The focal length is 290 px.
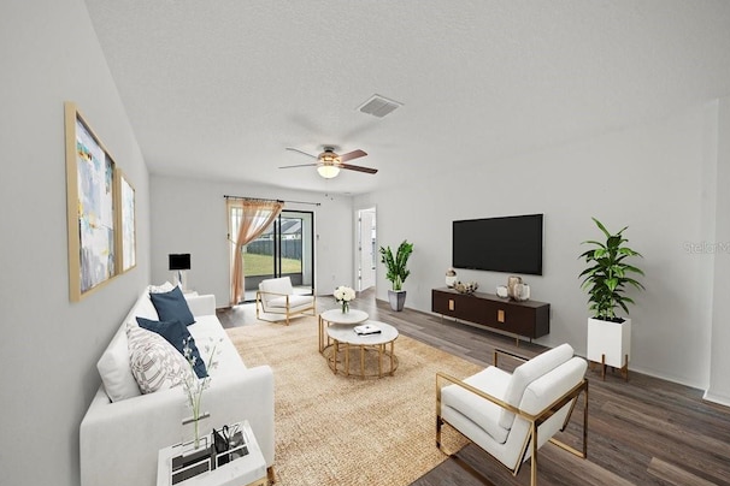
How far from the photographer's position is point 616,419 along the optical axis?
237cm

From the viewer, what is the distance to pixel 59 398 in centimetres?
107

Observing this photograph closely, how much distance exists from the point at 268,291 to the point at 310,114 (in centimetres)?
325

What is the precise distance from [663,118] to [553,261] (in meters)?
1.83

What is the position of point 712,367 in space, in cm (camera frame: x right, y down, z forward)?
(312, 113, 268)

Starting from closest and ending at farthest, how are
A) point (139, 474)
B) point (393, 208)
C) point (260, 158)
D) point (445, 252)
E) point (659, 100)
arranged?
point (139, 474) < point (659, 100) < point (260, 158) < point (445, 252) < point (393, 208)

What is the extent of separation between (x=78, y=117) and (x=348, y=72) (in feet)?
5.24

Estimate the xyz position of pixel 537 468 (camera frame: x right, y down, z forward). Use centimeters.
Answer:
(110, 145, 187)

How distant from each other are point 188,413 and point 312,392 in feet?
4.81

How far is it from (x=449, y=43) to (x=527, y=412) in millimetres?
2153

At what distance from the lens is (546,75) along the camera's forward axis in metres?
2.24

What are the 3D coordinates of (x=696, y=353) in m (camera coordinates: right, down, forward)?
(3.20, 1.07, 2.88)

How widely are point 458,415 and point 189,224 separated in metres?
5.75

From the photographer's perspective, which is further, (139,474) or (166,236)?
(166,236)

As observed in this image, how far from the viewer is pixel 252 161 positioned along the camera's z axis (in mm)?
4408

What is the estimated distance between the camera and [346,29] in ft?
5.67

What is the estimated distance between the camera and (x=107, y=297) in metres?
1.84

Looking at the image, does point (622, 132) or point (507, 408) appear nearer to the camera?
point (507, 408)

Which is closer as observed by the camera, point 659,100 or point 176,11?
point 176,11

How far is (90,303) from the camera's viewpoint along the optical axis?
1475 millimetres

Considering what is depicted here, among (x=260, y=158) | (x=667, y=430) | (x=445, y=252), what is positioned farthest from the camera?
(x=445, y=252)

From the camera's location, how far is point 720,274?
104 inches

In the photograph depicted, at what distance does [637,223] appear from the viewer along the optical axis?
324cm
